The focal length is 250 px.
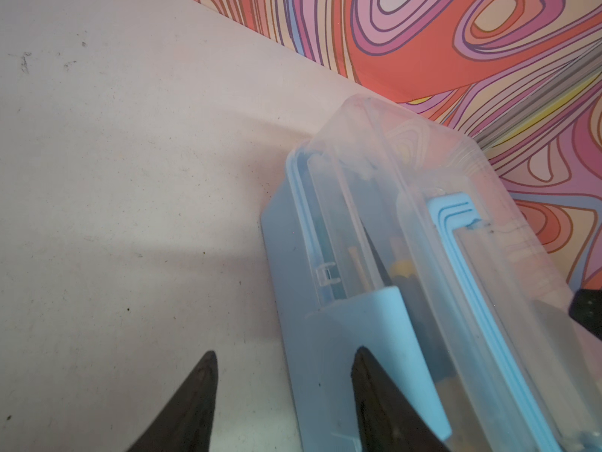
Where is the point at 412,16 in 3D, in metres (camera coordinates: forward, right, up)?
(0.442, 0.190, 0.335)

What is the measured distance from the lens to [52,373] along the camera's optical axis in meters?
0.120

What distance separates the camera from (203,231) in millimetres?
194

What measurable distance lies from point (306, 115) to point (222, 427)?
0.323 meters

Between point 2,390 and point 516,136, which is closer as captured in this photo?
point 2,390

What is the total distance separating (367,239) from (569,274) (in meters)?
0.681

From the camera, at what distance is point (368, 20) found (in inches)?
17.04

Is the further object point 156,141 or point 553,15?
point 553,15

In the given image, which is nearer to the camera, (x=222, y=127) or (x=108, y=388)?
(x=108, y=388)

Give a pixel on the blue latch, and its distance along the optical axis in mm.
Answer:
(361, 324), 106 mm

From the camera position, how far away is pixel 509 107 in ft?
2.118

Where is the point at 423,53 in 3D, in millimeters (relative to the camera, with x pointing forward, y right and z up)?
(498, 232, 310)

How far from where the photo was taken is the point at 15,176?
0.146 metres

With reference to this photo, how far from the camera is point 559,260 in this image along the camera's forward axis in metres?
0.574

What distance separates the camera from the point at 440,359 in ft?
0.352

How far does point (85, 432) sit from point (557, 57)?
0.876 metres

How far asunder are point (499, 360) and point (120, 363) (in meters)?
0.181

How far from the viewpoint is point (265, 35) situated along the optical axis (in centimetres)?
41.7
